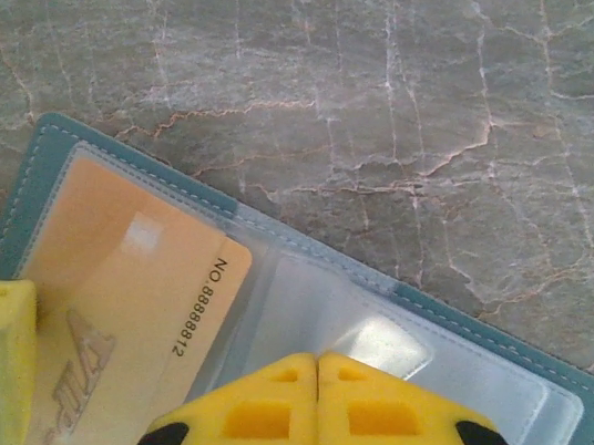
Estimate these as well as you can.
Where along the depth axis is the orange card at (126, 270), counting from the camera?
About 10.5 cm.
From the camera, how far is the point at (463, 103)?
About 9.8 cm.
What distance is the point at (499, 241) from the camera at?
About 9.9 cm.
